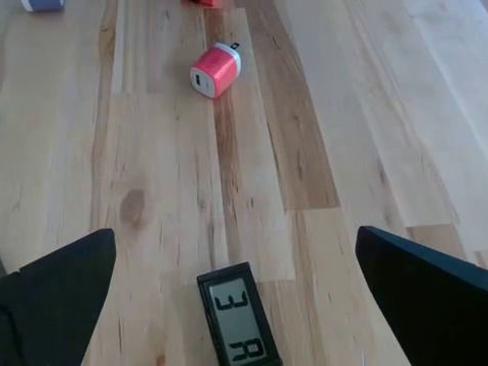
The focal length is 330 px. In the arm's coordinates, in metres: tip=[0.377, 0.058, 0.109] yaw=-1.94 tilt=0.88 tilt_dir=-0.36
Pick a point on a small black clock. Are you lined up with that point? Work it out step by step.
Small black clock: pixel (238, 323)
Going straight down, the gripper lands at: (231, 299)
Gap right in the image ≈ 0.004 m
Gap up in the image ≈ -0.014 m
Image right, in the arm's axes = (cos(yaw), sin(yaw)) = (cos(-1.94), sin(-1.94)) = (-0.361, -0.933)
Image up, in the arm's axes = (-sin(yaw), cos(yaw)) = (0.933, -0.361)
Move = gap right × image right + gap up × image up = 0.004 × (-0.361, -0.933) + (-0.014) × (0.933, -0.361) = (-0.015, 0.001) m
Goal = tip + move = (0.377, 0.058) + (-0.015, 0.001) = (0.362, 0.059) m
Distance to move = √((-0.015)² + 0.001²) = 0.015 m
Lined up (within 0.02 m)? 0.015 < 0.02, so yes
